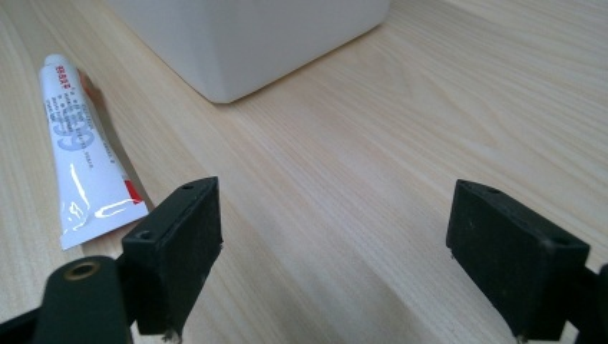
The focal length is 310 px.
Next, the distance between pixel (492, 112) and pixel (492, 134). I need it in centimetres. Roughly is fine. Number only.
2

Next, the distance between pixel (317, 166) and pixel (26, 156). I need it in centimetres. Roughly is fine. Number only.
16

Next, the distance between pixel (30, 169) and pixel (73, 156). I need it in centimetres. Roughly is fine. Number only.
4

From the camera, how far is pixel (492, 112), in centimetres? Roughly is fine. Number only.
19

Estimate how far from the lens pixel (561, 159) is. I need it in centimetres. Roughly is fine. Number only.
17

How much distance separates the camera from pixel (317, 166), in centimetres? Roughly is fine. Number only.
17

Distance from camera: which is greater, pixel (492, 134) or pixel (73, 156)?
pixel (492, 134)

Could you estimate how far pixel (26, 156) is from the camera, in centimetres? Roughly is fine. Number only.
17

